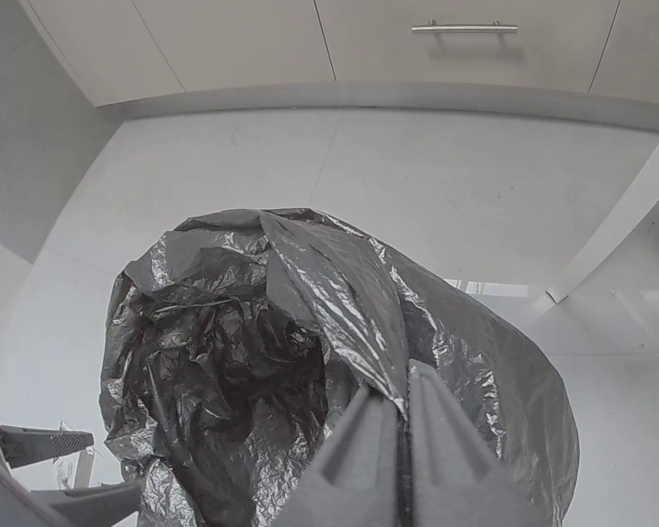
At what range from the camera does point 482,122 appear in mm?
526

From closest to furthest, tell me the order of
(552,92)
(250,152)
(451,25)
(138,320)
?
1. (138,320)
2. (451,25)
3. (552,92)
4. (250,152)

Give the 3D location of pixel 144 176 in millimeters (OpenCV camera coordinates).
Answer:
(-468, -194, 729)

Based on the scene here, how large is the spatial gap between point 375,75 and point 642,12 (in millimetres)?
442

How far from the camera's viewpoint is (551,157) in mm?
454

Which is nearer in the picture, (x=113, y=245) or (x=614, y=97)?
(x=614, y=97)

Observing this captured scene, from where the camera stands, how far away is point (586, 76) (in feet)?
1.09

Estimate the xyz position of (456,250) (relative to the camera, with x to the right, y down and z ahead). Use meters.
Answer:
(0.188, -0.015, 0.446)

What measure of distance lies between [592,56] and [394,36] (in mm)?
320

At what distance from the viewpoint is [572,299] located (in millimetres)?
364

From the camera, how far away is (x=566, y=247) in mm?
392

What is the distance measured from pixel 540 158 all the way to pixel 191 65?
720 mm

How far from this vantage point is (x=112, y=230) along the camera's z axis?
2.234 feet

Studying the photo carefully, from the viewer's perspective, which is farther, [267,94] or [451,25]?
[267,94]

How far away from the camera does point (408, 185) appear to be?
1.687ft

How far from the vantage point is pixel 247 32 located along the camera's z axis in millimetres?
461

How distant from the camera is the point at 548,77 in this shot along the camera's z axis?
1.196ft

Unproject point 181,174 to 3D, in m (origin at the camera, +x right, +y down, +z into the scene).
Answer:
(-0.346, -0.189, 0.689)

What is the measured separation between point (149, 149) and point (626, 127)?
1.15 meters

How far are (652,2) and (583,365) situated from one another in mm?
519

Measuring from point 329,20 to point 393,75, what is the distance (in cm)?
14.2

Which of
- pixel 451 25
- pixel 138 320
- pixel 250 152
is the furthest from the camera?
pixel 250 152

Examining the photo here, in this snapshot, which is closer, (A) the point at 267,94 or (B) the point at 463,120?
(B) the point at 463,120
